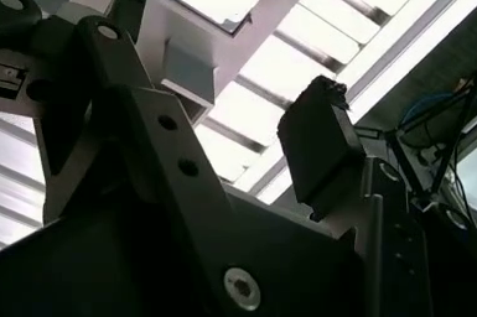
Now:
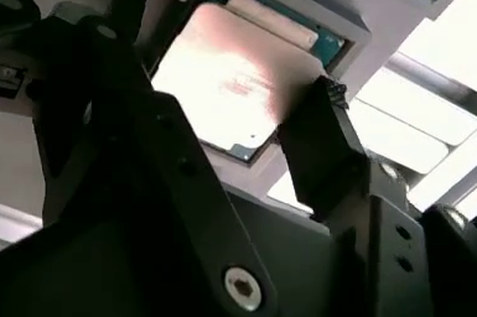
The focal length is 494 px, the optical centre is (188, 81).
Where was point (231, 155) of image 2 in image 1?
[222, 29]
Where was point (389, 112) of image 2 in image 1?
[322, 16]
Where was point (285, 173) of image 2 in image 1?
[255, 56]
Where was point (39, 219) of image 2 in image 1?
hidden
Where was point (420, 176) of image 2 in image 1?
[343, 67]
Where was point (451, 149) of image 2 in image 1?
[361, 47]
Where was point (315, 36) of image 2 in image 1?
out of view
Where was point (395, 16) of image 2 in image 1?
out of view
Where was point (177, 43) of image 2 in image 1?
out of view
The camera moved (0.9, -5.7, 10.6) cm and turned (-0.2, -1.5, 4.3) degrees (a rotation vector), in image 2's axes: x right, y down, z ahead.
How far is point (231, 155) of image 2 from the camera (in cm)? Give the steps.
Same point in image 1: (222, 29)
Lens distortion: small
Corrected for the turn = (222, 29) rotated by (0.2, 1.5, -4.3) degrees = (231, 24)
Disparity in y = 24 - 155 = -131 px
Pixels from centre = 24 - 81 = -57 px
Depth = (focal length * move down - pixels from centre * move ahead) / disparity = (494 * (-5.7) - (-57) * 10.6) / (-131) = (-2815.8 - (-604.2)) / (-131) = -2211.6 / (-131) = 16.9 cm
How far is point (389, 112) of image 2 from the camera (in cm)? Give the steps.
Same point in image 1: (322, 16)
Lens distortion: small
Corrected for the turn = (322, 16) rotated by (0.2, 1.5, -4.3) degrees = (331, 3)
Disparity in y = 3 - 112 = -109 px
Pixels from centre = 3 - 81 = -78 px
Depth = (focal length * move down - pixels from centre * move ahead) / disparity = (494 * (-5.7) - (-78) * 10.6) / (-109) = (-2815.8 - (-826.8)) / (-109) = -1989 / (-109) = 18.2 cm
